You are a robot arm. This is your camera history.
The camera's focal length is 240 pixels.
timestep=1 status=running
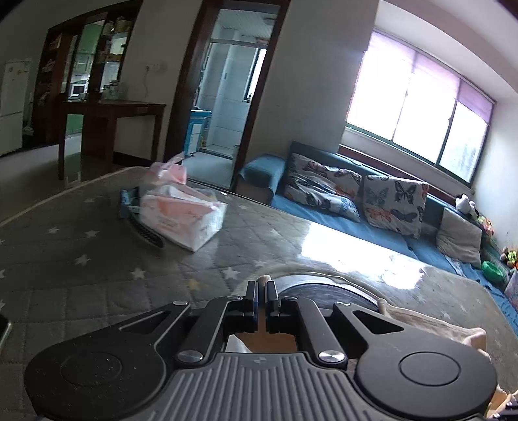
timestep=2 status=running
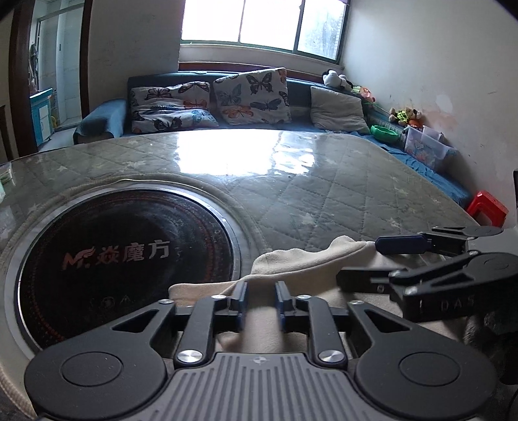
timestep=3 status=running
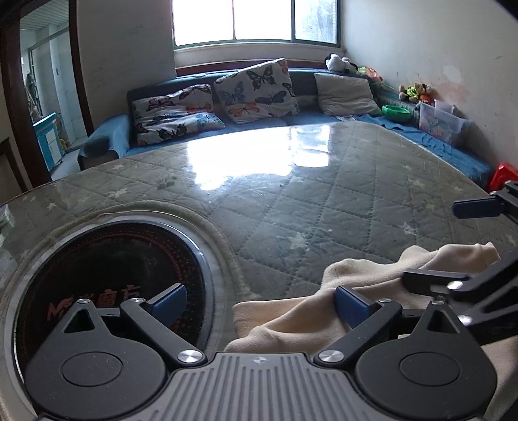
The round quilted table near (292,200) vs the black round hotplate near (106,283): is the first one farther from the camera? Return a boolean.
True
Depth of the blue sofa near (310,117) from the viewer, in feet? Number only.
5.9
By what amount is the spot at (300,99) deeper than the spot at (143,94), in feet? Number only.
1.3
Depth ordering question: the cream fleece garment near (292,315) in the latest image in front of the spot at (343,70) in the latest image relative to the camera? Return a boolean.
True
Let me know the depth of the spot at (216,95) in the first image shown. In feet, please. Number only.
13.0
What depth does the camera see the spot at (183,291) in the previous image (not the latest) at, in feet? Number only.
0.5
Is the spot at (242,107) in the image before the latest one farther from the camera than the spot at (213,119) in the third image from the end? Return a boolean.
False
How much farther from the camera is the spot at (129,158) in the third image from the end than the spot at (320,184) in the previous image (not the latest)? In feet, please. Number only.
6.8
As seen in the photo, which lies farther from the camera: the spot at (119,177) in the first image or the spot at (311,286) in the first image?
spot at (119,177) in the first image
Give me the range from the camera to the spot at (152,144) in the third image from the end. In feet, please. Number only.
7.6
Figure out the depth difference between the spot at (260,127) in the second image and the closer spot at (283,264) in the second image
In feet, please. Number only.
5.1
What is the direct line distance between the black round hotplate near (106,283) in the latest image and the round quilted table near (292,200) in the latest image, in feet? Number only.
0.7
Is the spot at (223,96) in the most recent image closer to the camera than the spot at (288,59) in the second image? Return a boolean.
True
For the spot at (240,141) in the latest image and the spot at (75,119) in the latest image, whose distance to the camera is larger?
spot at (75,119) in the latest image
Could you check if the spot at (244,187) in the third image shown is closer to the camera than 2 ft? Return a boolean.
True
